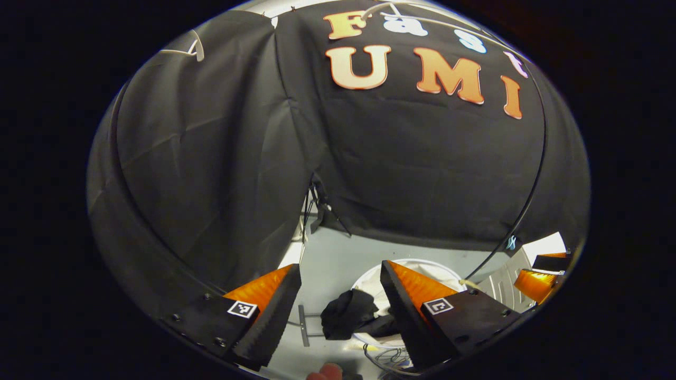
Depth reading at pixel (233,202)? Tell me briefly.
The range from the camera to pixel (233,202) is 619 millimetres.
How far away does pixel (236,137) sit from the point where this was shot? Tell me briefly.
Measured from the camera, pixel (236,137) is 581 millimetres away.
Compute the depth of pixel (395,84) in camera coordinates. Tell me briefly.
In camera coordinates, pixel (395,84) has a depth of 550 millimetres.
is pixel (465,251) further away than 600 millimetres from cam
Yes
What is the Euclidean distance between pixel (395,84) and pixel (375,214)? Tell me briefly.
Taking depth into account, pixel (395,84) and pixel (375,214) are 811 millimetres apart.
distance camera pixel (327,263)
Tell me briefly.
The camera sees pixel (327,263) at a depth of 868 millimetres.
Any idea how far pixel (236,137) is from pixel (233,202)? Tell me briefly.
The distance from pixel (236,137) to pixel (233,202) is 315 millimetres.
